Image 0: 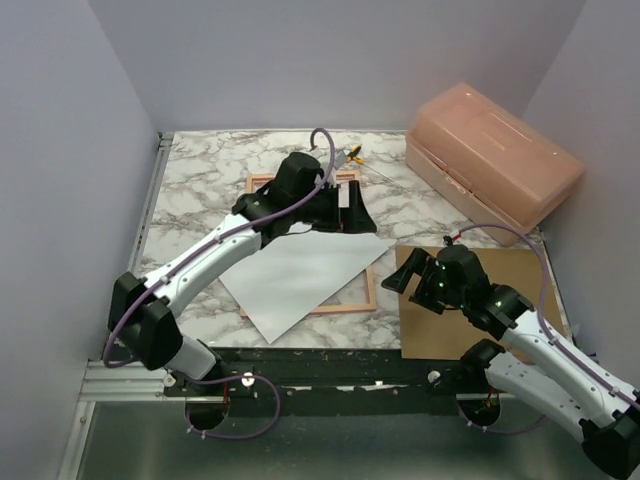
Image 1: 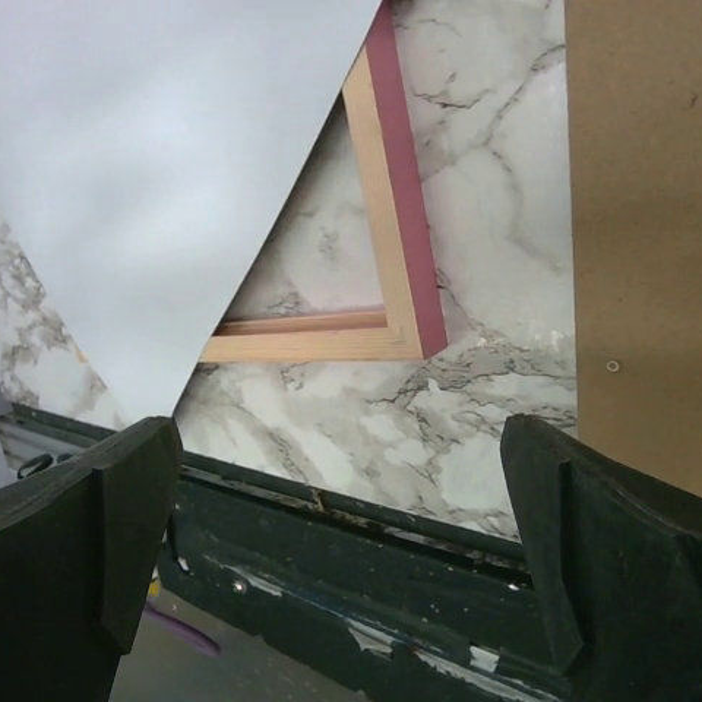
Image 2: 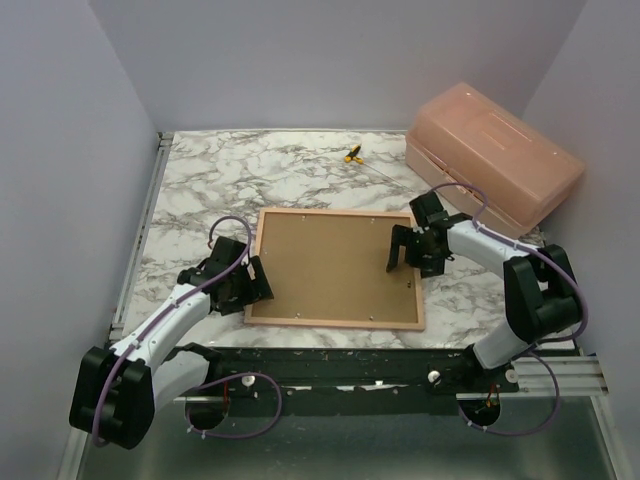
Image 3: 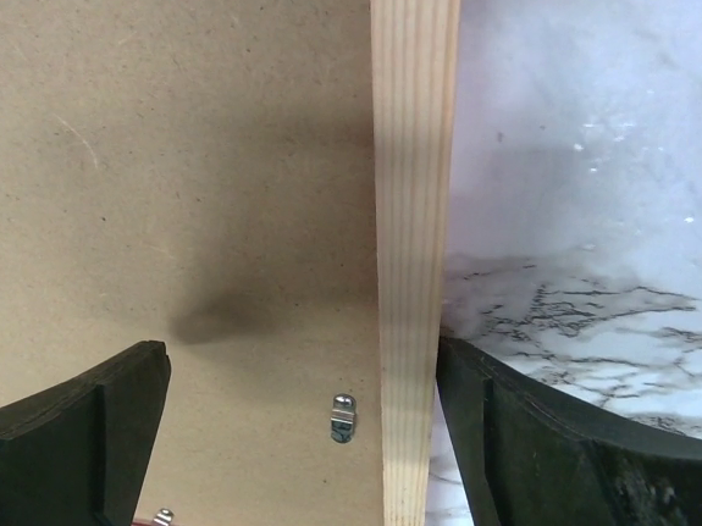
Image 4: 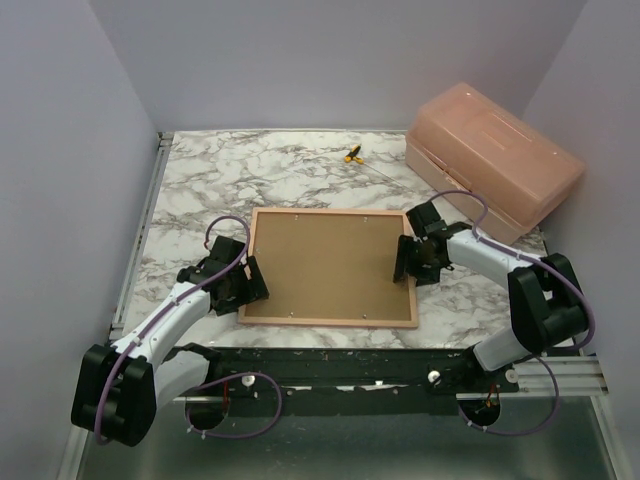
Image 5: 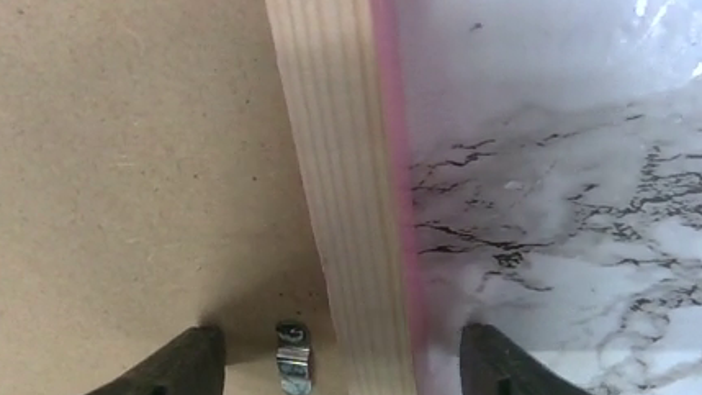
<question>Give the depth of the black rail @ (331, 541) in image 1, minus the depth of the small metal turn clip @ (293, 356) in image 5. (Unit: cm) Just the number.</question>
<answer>19.9</answer>
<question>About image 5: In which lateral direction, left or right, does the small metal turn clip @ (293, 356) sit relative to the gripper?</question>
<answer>left</answer>
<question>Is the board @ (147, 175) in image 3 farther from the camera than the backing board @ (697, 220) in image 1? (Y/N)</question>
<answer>N</answer>
